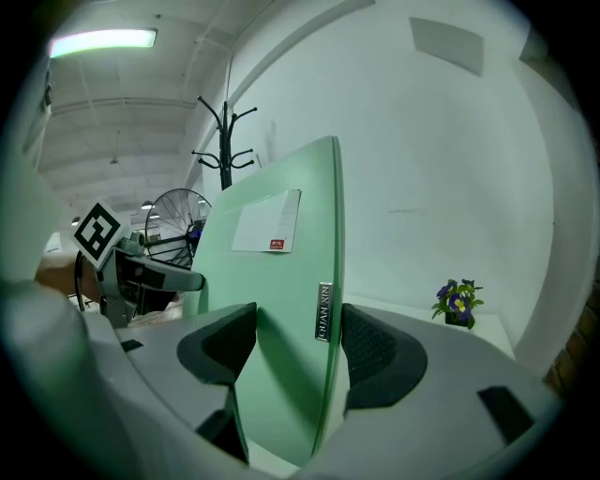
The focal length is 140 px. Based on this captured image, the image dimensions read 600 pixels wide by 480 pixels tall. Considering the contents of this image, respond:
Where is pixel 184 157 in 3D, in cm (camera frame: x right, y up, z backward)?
(-247.0, 169.2, -230.4)

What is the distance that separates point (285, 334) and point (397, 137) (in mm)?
538

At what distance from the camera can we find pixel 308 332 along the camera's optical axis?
0.077 m

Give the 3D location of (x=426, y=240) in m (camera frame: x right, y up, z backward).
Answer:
(0.371, -0.011, -0.332)

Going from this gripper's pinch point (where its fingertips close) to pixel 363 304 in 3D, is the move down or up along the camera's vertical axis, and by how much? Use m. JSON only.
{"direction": "down", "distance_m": 0.184}

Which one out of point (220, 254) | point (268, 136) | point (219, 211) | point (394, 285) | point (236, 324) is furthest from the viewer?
point (268, 136)

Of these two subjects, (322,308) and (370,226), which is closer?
(322,308)

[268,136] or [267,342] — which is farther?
[268,136]

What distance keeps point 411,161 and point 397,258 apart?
298 millimetres

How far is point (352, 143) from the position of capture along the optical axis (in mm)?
424

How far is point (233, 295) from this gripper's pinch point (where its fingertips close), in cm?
5.2

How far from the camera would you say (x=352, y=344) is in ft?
0.221

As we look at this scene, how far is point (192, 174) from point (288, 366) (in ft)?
10.659

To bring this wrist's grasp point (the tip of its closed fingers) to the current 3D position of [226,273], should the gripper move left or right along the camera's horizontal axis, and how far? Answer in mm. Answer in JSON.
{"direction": "left", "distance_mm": 63}

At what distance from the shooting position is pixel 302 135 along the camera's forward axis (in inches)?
21.52

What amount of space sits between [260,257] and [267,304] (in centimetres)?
3.7

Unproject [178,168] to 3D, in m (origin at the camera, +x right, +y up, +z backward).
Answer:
(-3.129, 1.776, -2.792)

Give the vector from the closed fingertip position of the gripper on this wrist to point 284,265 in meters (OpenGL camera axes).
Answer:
(-0.004, 0.032, 0.007)

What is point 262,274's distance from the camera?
0.349 ft

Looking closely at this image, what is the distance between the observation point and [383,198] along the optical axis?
397mm

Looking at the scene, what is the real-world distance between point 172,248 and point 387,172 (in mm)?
3538

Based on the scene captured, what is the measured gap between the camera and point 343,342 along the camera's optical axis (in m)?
0.077

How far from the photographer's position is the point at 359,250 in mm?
477

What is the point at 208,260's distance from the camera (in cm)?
14.6

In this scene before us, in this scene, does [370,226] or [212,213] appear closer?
[212,213]

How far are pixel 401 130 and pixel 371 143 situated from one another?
0.342 feet

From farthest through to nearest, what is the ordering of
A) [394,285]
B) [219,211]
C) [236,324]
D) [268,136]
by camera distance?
[268,136], [394,285], [219,211], [236,324]
